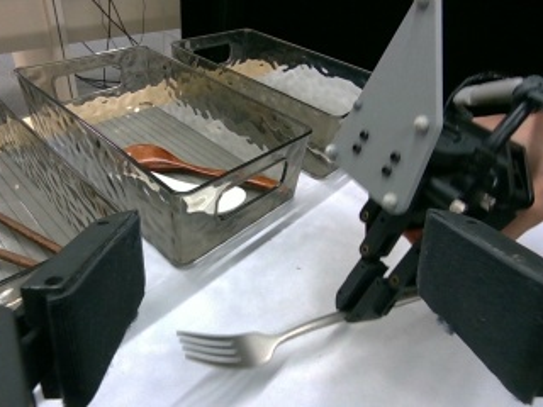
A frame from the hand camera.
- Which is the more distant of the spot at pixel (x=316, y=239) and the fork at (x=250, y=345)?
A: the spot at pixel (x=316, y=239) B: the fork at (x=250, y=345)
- A
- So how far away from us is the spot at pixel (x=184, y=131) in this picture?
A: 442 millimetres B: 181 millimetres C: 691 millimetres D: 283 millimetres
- A
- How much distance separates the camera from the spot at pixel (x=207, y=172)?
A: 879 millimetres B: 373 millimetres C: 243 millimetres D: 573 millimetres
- B
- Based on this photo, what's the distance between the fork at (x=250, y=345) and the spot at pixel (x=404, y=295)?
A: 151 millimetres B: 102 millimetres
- B
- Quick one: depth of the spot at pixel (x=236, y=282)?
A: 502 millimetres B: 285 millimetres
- B
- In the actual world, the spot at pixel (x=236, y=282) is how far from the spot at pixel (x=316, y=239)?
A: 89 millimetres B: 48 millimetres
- A
